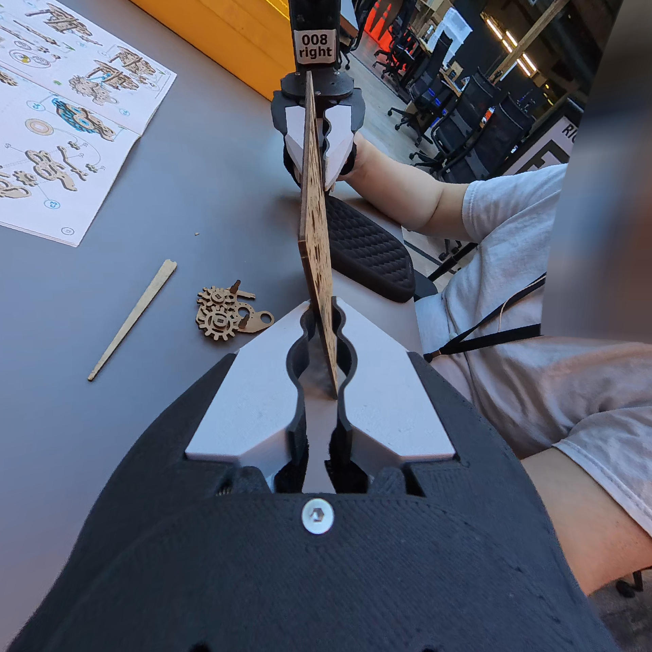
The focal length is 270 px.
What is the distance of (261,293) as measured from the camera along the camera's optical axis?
0.842ft

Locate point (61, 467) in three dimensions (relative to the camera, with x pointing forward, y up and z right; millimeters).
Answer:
(136, -71, -132)

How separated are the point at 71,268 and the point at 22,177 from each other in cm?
7.8

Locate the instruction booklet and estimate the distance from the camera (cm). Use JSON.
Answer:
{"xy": [67, 116], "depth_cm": 22.8}

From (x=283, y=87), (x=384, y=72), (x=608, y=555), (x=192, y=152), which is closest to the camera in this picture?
(x=608, y=555)

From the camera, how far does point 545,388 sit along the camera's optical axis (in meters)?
0.311

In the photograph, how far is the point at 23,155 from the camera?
0.196m

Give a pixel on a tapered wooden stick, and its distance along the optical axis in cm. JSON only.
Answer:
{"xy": [132, 319], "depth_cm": 18.3}

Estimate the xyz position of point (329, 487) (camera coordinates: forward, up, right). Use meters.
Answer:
(0.205, -0.121, 0.002)

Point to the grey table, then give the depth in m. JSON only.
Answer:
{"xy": [177, 197], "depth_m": 0.256}

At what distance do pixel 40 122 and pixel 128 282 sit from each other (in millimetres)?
153

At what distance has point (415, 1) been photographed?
452.9 centimetres

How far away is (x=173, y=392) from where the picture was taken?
0.586 feet

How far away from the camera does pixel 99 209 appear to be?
8.26 inches

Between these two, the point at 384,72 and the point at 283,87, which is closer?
the point at 283,87

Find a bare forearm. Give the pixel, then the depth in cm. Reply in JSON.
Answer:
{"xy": [395, 187], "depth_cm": 44.1}

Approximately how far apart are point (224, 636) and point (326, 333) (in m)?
0.122

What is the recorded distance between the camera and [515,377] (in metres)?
0.340

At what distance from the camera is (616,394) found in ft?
0.880

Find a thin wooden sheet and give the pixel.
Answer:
(315,226)
